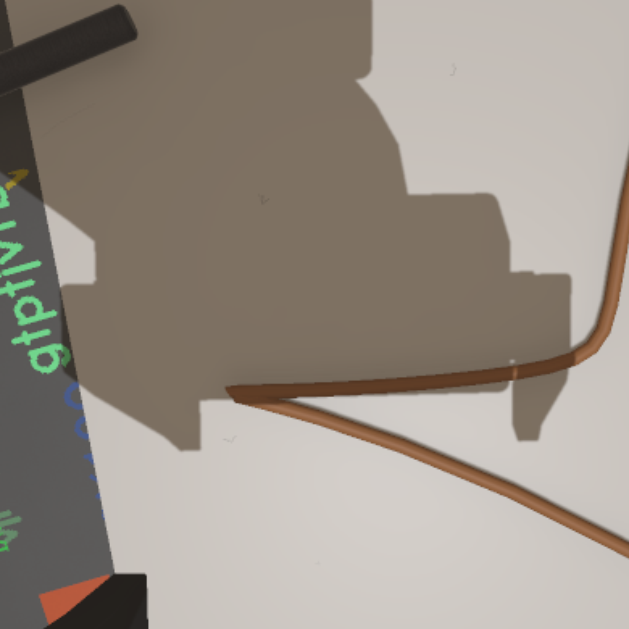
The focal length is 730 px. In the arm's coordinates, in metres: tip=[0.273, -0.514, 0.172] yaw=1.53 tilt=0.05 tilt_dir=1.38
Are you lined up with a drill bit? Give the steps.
Drill bit: pixel (5, 73)
Where the gripper would land: (377, 483)
Offset right in the picture ≈ -0.096 m
Offset up in the picture ≈ 0.113 m
Picture right, in the arm's axes = (cos(yaw), sin(yaw)) = (cos(1.53), sin(1.53)) = (0.041, 0.999)
Picture up, in the arm's axes = (-sin(yaw), cos(yaw)) = (-0.999, 0.041)
Move = offset right × picture right + offset up × picture up = -0.096 × (0.041, 0.999) + 0.113 × (-0.999, 0.041) = (-0.117, -0.091) m
Target = tip + move = (0.273, -0.514) + (-0.117, -0.091) = (0.156, -0.605) m
Distance to move = √((-0.117)² + (-0.091)²) = 0.148 m
Lined up (within 0.02 m)? 0.148 ≥ 0.02, so no
